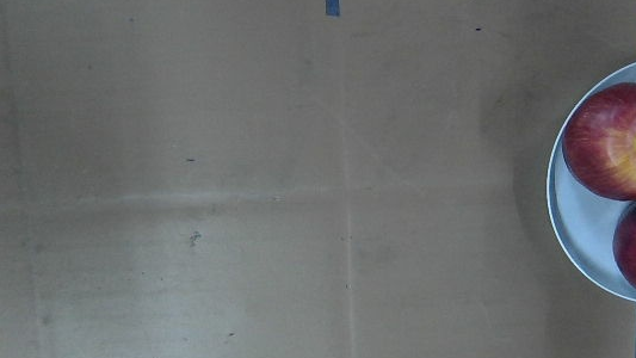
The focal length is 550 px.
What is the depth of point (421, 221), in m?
0.432
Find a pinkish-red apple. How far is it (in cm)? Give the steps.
Position in the image: (629, 135)
Opposite edges: (628, 82), (628, 199)
Span in the image = 199 - 82 = 117 px
Real span: about 7.7 cm
Depth = focal length * real span / span in the image = 550 * 7.7 / 117 = 36.2 cm
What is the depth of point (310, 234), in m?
0.434
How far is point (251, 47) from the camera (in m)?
0.418
